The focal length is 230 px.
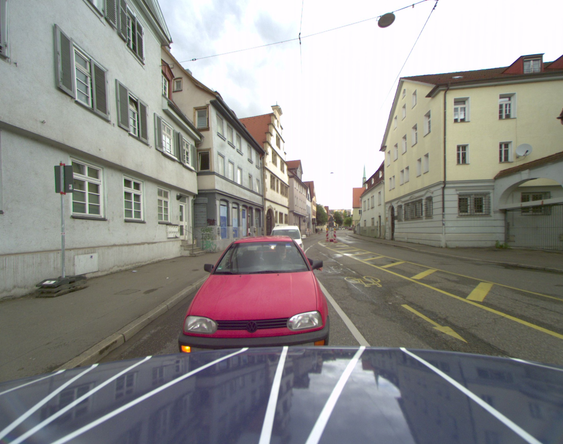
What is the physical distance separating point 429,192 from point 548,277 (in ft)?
34.7

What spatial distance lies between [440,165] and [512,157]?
428cm

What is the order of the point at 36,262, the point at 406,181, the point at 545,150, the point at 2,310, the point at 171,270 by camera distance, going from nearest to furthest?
1. the point at 2,310
2. the point at 36,262
3. the point at 171,270
4. the point at 545,150
5. the point at 406,181

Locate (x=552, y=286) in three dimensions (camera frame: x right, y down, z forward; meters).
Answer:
(7.53, 1.80, 6.09)

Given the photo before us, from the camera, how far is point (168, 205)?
11311 mm

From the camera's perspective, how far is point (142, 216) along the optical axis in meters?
9.30

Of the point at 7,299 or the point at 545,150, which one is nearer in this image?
the point at 7,299

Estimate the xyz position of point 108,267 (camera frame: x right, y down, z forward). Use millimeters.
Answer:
(-5484, 1448, 7279)

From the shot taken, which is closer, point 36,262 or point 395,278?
point 36,262

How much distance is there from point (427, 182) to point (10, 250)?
21130 mm

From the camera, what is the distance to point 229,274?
14.3 ft

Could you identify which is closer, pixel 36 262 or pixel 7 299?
pixel 7 299

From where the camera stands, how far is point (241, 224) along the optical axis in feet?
60.0

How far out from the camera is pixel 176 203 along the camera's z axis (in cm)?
1194

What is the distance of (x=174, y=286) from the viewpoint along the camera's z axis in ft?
20.7

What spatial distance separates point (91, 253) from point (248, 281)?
614 cm

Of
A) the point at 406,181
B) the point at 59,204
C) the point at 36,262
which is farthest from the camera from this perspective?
the point at 406,181

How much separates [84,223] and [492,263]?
1542 centimetres

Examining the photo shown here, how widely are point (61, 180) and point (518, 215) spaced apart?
74.3ft

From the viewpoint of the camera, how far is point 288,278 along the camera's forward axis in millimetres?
3345

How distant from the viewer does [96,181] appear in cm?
722

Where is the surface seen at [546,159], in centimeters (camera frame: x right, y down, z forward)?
(1401, -330, 1195)

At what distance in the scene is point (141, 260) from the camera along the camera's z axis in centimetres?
884
